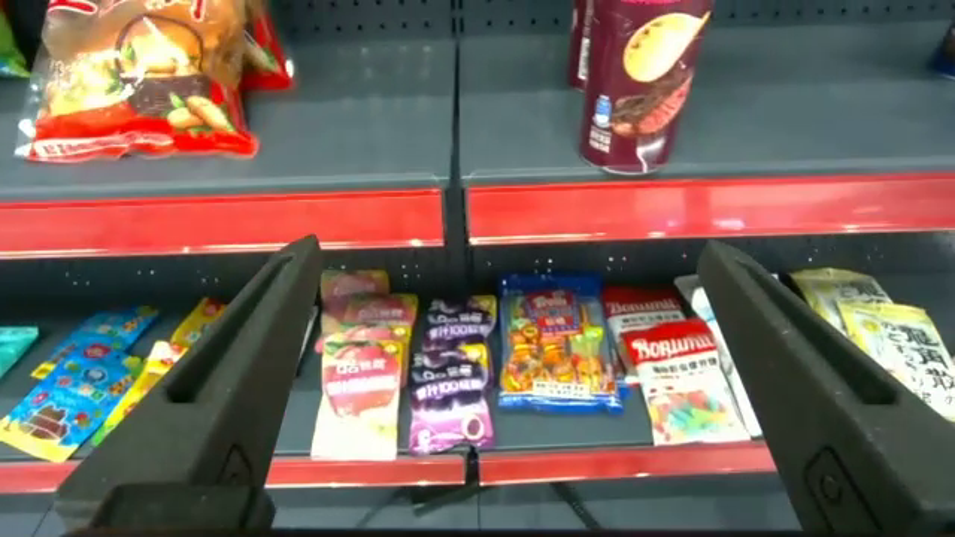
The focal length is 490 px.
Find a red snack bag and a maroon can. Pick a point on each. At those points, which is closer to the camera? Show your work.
Red snack bag: at (138, 72), depth ≈ 35.5 cm
Maroon can: at (645, 30), depth ≈ 28.0 cm
Compare the depths: 28.0 < 35.5
Answer: maroon can
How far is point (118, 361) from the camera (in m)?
0.712
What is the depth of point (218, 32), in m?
0.381
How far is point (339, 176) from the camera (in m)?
0.344
